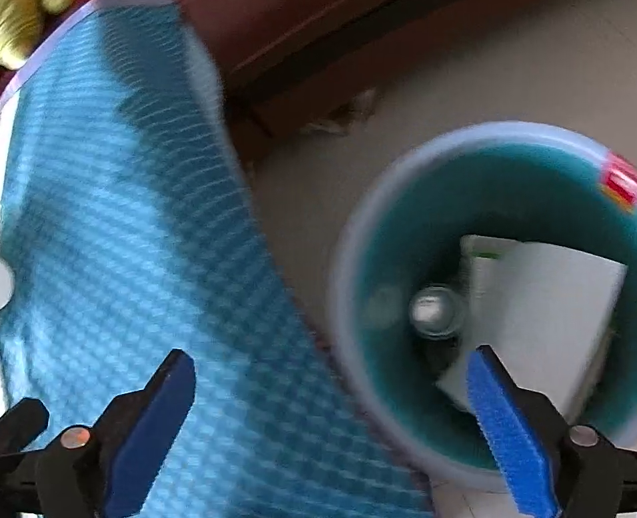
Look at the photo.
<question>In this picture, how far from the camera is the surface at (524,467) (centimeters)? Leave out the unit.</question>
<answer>7.1</answer>
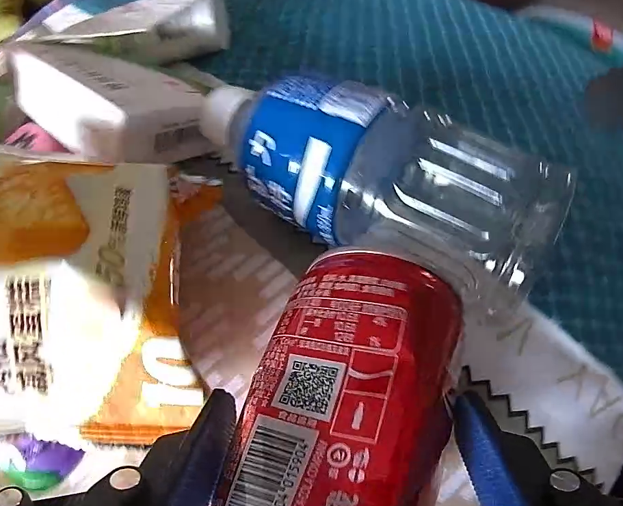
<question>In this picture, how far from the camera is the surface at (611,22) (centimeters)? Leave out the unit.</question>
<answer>134.9</answer>
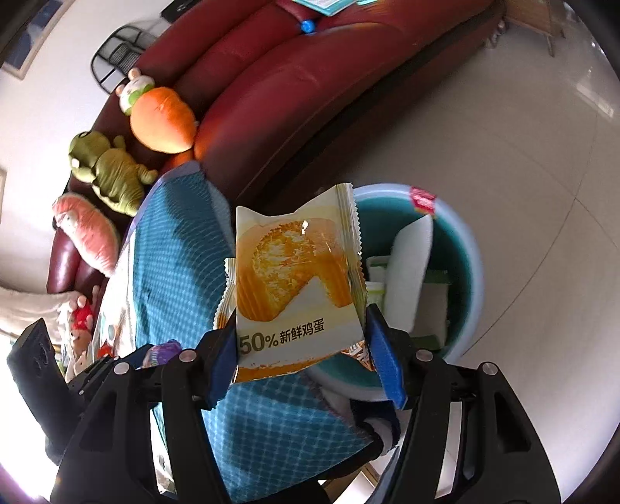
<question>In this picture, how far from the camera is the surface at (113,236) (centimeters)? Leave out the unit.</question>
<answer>84.9</answer>
